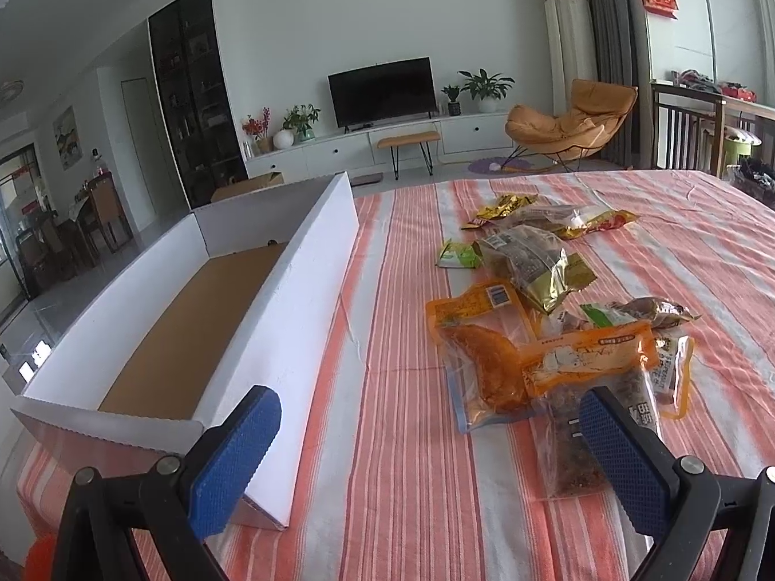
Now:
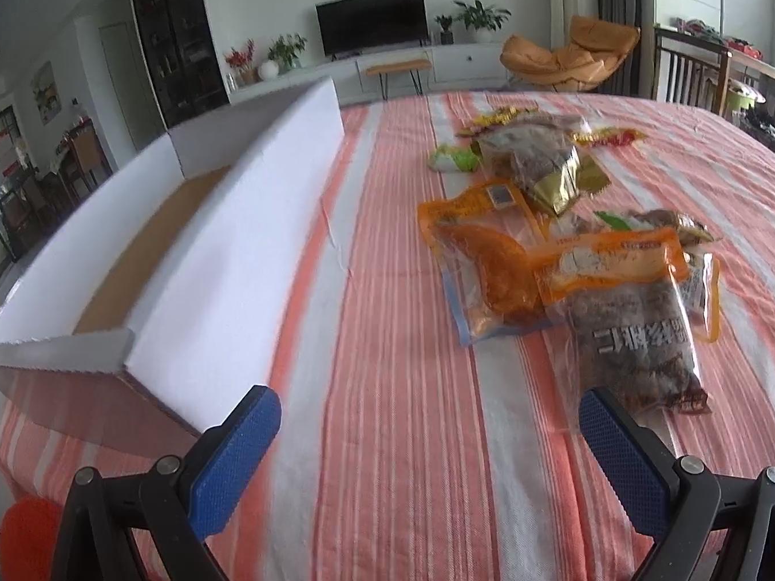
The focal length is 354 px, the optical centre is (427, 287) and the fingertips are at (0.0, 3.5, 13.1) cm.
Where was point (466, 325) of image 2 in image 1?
[465, 416]
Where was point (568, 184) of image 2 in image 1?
[557, 283]
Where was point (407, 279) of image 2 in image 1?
[416, 373]
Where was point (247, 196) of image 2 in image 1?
[282, 302]
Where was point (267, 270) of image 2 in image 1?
[298, 366]
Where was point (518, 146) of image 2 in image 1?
[513, 249]
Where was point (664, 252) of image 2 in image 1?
[638, 344]
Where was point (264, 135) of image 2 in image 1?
[292, 241]
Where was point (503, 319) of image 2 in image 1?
[495, 411]
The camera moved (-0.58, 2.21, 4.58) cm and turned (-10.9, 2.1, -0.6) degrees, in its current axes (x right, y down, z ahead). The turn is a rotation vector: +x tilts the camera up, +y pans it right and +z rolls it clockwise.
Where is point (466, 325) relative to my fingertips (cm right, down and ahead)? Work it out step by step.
Match in image 1: (465, 416)
Lens distortion: too large to triangulate
Depth by eye ~ 20.5 cm
Right of the camera = (x - centre x) * depth / focal length = (466 - 427) * 20.5 / 354 = 2.3 cm
Down from the camera = (y - centre y) * depth / focal length = (325 - 287) * 20.5 / 354 = 2.2 cm
Offset = (right, down, depth) - fingertips = (2.3, 2.2, 20.5) - (0.0, 3.5, 13.1) = (2.3, -1.3, 7.4) cm
Between the fingers? no
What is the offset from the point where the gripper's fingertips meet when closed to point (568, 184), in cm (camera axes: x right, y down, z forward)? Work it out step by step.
Match in image 1: (557, 283)
Lens distortion: too large to triangulate
Depth by eye ~ 26.4 cm
Right of the camera ~ 11.5 cm
Down from the camera ~ -8.4 cm
Offset = (right, down, depth) - fingertips = (11.5, -8.4, 26.4) - (0.0, 3.5, 13.1) = (11.5, -11.9, 13.3) cm
Between the fingers? no
